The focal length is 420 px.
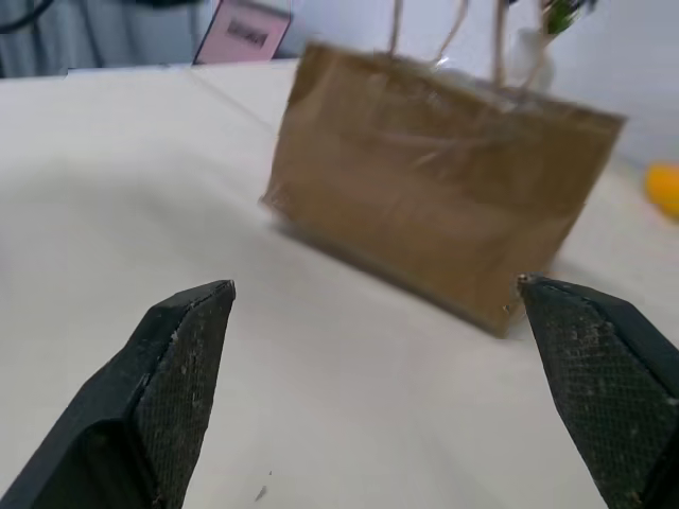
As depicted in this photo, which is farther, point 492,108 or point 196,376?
point 492,108

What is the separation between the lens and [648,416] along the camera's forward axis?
0.201ft

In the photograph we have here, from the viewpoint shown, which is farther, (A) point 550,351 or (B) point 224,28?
(B) point 224,28

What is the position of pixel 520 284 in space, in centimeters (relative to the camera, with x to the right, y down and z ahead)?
(4.5, 0.7, 10.3)

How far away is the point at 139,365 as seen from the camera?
64mm

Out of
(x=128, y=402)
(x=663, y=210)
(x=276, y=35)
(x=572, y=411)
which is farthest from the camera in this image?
(x=276, y=35)

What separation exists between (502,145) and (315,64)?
14.0cm

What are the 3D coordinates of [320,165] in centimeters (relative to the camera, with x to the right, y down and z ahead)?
(-1.1, -6.5, 30.0)

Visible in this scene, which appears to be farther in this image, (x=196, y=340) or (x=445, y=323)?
(x=445, y=323)

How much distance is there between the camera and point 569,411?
8.2cm

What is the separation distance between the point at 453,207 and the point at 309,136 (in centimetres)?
11.4

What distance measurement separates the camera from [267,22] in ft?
3.281

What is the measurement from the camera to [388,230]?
0.288 metres

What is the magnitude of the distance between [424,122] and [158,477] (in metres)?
0.248

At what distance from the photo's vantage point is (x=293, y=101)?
0.999 ft

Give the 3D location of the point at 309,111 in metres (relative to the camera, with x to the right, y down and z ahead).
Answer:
(-0.019, -0.103, 0.298)

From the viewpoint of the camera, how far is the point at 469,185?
0.262 m

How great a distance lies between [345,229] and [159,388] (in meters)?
0.243

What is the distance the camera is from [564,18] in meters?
0.507

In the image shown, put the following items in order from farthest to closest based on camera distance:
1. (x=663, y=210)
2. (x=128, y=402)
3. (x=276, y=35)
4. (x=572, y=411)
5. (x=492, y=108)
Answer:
(x=276, y=35) → (x=663, y=210) → (x=492, y=108) → (x=572, y=411) → (x=128, y=402)

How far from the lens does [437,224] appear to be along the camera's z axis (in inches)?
10.80

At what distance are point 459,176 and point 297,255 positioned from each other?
13.0 cm

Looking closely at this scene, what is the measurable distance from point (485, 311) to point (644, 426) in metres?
0.219
